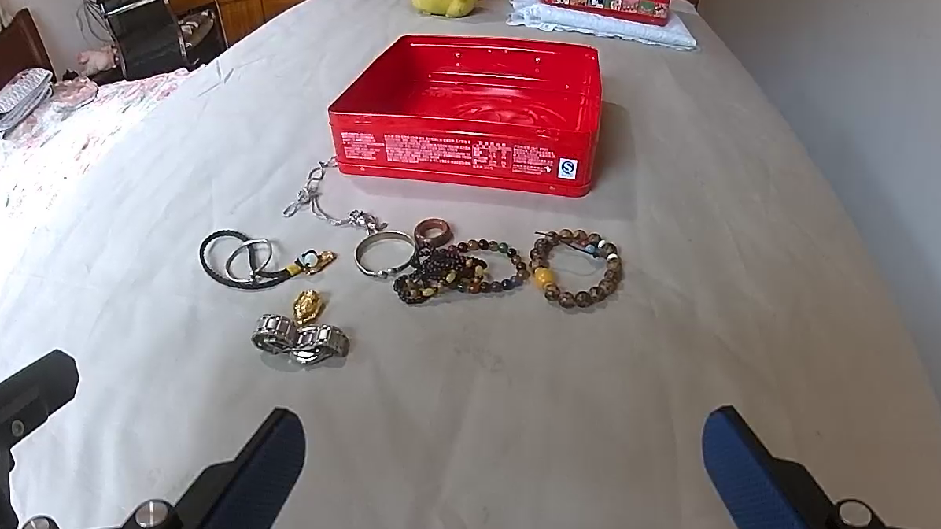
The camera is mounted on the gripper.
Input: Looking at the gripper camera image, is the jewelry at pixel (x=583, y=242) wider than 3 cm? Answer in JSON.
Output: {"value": true}
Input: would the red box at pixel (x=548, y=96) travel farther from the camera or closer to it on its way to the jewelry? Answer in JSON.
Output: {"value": "closer"}
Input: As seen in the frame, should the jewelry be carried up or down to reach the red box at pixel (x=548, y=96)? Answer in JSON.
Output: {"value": "up"}
